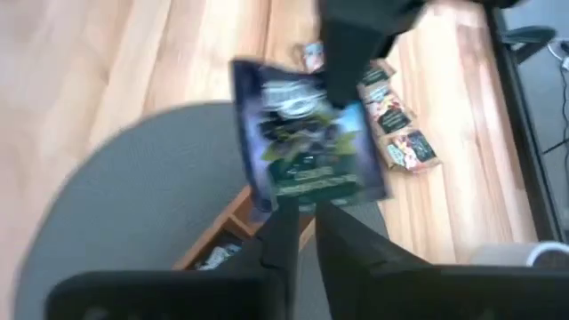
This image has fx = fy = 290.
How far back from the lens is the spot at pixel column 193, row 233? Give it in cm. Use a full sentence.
From the lens, the spot at pixel column 193, row 233 is about 30.0cm away.
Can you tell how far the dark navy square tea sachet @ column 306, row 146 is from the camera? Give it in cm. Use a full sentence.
From where the picture was taken, the dark navy square tea sachet @ column 306, row 146 is about 13.3cm away.
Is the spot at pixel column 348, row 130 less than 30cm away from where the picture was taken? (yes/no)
yes
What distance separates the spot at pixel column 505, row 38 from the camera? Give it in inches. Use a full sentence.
From the lens, the spot at pixel column 505, row 38 is about 18.6in away.
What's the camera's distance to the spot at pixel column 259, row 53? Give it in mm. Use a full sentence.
The camera is separated from the spot at pixel column 259, row 53 by 394mm.
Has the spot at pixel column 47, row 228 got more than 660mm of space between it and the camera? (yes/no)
no
